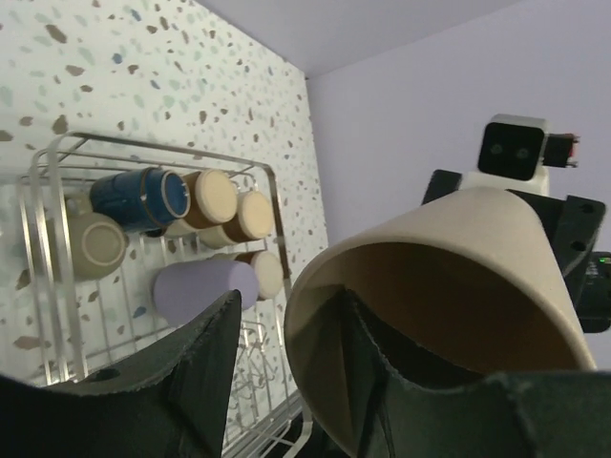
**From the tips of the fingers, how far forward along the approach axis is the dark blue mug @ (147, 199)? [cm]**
18

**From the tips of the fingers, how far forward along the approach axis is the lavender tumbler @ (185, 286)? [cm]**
15

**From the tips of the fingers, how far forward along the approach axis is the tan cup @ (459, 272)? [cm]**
3

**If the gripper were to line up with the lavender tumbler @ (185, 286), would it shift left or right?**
left

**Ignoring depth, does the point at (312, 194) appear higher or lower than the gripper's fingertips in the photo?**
higher

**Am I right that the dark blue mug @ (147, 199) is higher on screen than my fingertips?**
yes

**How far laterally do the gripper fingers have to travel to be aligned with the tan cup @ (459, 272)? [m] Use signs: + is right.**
0.08

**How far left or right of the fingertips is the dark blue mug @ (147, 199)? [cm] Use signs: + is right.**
-15

